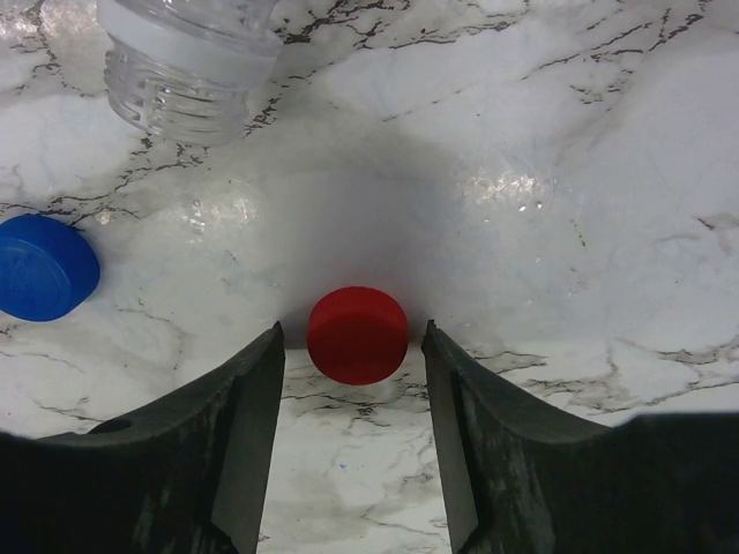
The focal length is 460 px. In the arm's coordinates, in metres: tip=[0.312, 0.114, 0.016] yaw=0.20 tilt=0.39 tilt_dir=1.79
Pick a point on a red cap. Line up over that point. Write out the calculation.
Red cap: pixel (357, 334)
Where the gripper would land: (354, 339)
Offset right in the image ≈ 0.002 m
Offset up in the image ≈ 0.008 m
Image right, in the arm's axes = (cos(yaw), sin(yaw)) = (cos(0.20), sin(0.20)) = (0.980, 0.199)
Image up, in the arm's axes = (-sin(yaw), cos(yaw)) = (-0.199, 0.980)
Move = offset right × image right + offset up × image up = 0.002 × (0.980, 0.199) + 0.008 × (-0.199, 0.980) = (0.000, 0.008) m
Target = tip + move = (0.312, 0.114) + (0.000, 0.008) = (0.312, 0.122) m
Distance to move = √(0.000² + 0.008²) = 0.008 m
Lined up to begin with (within 0.02 m)? 0.008 < 0.02, so yes
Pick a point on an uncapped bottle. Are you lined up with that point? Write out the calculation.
Uncapped bottle: pixel (191, 69)
Where the gripper would land: (354, 339)
Offset right in the image ≈ -0.023 m
Offset up in the image ≈ 0.083 m
Image right, in the arm's axes = (cos(yaw), sin(yaw)) = (cos(0.20), sin(0.20)) = (0.980, 0.199)
Image up, in the arm's axes = (-sin(yaw), cos(yaw)) = (-0.199, 0.980)
Move = offset right × image right + offset up × image up = -0.023 × (0.980, 0.199) + 0.083 × (-0.199, 0.980) = (-0.039, 0.077) m
Target = tip + move = (0.312, 0.114) + (-0.039, 0.077) = (0.273, 0.191) m
Distance to move = √((-0.039)² + 0.077²) = 0.086 m
Lined up (within 0.02 m)? 0.086 ≥ 0.02, so no
